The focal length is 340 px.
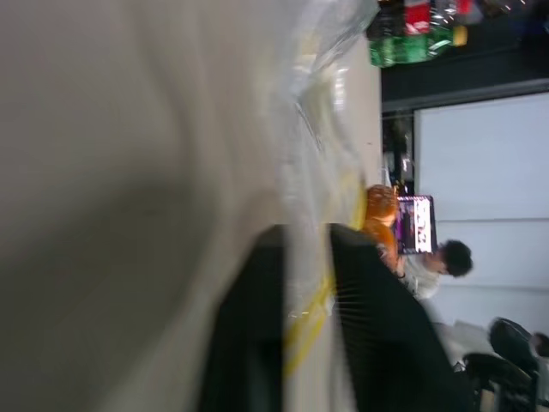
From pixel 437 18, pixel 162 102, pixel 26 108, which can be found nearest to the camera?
pixel 26 108

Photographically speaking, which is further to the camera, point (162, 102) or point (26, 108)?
point (162, 102)

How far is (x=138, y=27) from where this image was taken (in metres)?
0.08

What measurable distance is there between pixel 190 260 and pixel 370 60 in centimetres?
57.1

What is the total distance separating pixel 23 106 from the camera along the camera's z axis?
5.8cm

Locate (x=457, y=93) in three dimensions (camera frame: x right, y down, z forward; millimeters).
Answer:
(523, -333, 965)

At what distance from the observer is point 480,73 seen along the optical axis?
94.4 cm

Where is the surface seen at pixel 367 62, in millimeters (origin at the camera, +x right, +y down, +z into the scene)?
(147, -235, 538)

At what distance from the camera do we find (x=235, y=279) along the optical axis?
0.07 m

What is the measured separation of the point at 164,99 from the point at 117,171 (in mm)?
25

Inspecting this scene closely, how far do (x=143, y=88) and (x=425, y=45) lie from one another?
567 millimetres

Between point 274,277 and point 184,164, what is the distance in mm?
41

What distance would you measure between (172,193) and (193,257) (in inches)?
0.69

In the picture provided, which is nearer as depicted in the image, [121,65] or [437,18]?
[121,65]

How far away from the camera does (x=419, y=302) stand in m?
0.07

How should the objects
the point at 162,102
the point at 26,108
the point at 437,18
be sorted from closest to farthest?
the point at 26,108, the point at 162,102, the point at 437,18

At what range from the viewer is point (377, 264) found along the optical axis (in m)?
0.08

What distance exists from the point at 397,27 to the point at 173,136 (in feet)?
1.69

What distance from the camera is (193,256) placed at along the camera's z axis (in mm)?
89

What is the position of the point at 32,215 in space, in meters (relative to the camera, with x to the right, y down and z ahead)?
(-0.043, 0.001, 0.059)

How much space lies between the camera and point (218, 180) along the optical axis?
0.342ft

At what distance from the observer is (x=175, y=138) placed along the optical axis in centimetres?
9.0
